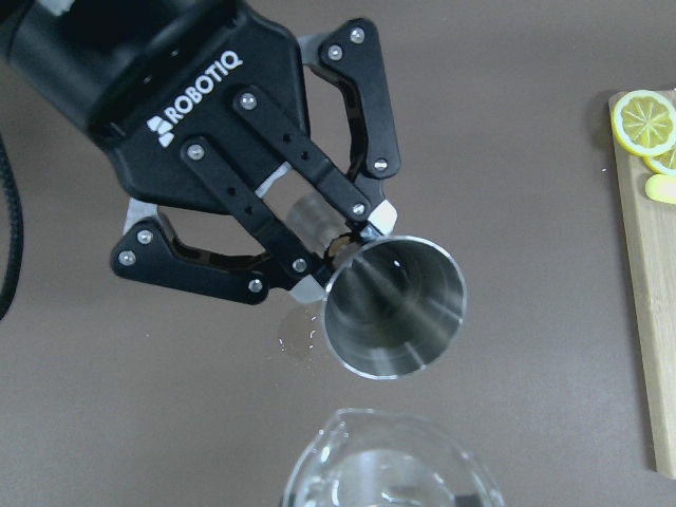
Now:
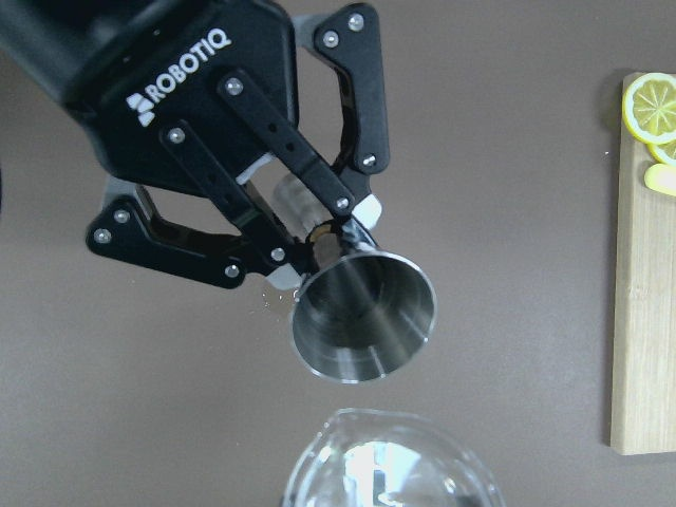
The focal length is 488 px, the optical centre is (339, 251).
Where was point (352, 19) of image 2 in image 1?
[353, 32]
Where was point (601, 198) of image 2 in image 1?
[605, 214]
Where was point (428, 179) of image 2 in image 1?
[432, 209]
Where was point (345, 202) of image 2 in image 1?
[361, 208]
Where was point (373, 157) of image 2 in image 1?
[384, 163]
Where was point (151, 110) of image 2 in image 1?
[170, 131]
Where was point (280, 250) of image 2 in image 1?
[301, 261]
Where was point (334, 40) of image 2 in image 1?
[338, 54]
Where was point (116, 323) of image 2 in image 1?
[132, 381]
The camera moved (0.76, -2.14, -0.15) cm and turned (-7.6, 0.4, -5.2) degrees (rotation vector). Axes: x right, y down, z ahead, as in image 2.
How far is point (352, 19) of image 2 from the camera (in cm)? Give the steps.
Match in image 1: (353, 32)
Lens distortion: small
Corrected for the turn = (353, 32) rotated by (7.6, -0.4, 5.2) degrees = (375, -49)
Disparity in y = -49 - 19 = -68 px
Pixels from centre = -49 - 251 = -300 px
Depth = (focal length * move down - pixels from centre * move ahead) / disparity = (488 * (-2.14) - (-300) * (-0.15)) / (-68) = (-1044.32 - 45) / (-68) = -1089.32 / (-68) = 16.0 cm
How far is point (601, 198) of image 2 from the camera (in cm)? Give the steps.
Match in image 1: (605, 214)
Lens distortion: small
Corrected for the turn = (605, 214) rotated by (7.6, -0.4, 5.2) degrees = (610, 173)
Disparity in y = 173 - 198 = -25 px
Pixels from centre = 173 - 251 = -78 px
Depth = (focal length * move down - pixels from centre * move ahead) / disparity = (488 * (-2.14) - (-78) * (-0.15)) / (-25) = (-1044.32 - 11.7) / (-25) = -1056.02 / (-25) = 42.2 cm
